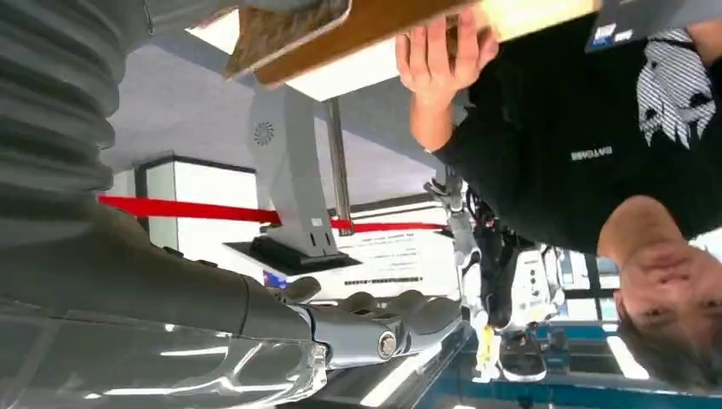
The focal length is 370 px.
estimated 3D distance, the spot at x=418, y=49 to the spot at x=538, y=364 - 198 centimetres.
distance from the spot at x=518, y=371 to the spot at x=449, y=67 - 189 centimetres.
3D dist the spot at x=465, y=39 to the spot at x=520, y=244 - 171 centimetres.
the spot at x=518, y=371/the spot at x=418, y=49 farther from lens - The spot at x=518, y=371.
